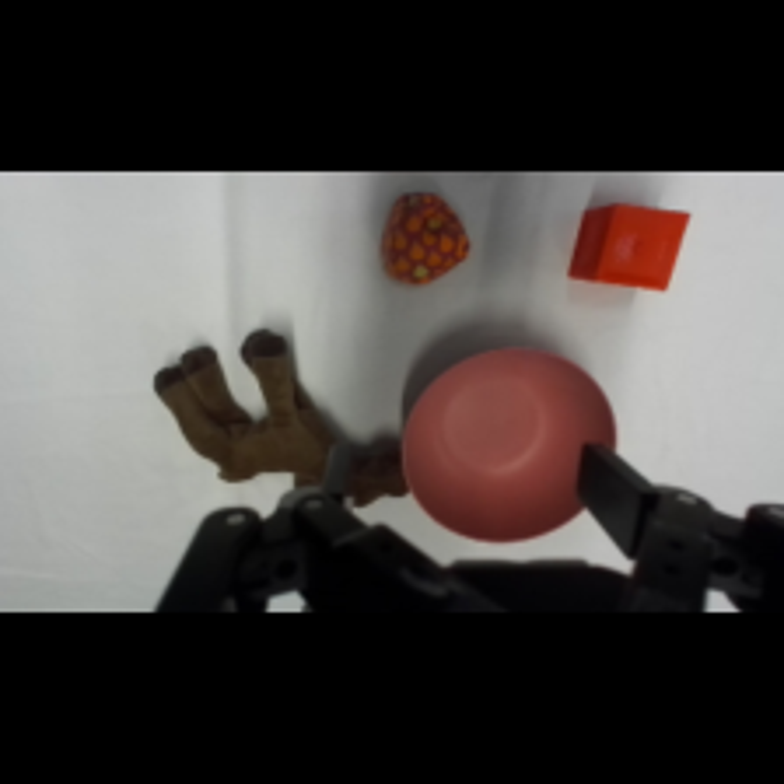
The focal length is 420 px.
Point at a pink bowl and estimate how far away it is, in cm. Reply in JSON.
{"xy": [495, 446], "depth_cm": 41.5}
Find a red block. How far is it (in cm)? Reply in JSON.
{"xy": [617, 243], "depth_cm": 31.6}
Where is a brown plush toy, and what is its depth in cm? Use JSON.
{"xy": [292, 439], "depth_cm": 36.2}
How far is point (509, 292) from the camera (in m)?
0.38
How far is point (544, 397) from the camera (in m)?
0.39
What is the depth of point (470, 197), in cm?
35.4
